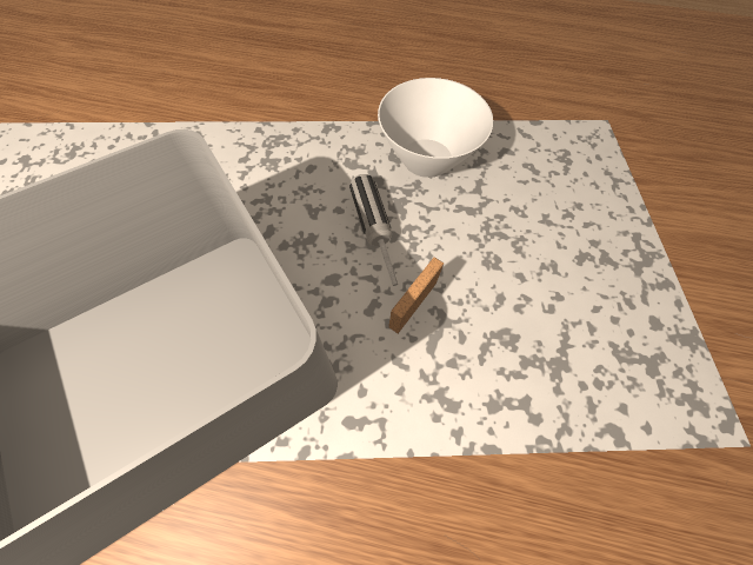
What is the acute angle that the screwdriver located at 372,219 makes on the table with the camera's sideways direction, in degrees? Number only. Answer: 75
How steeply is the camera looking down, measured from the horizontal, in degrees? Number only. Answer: 64
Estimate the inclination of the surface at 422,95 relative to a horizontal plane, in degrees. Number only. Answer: 64
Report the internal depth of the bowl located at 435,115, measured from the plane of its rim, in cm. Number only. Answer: 4.7
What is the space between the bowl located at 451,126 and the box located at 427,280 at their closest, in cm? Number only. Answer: 8.2
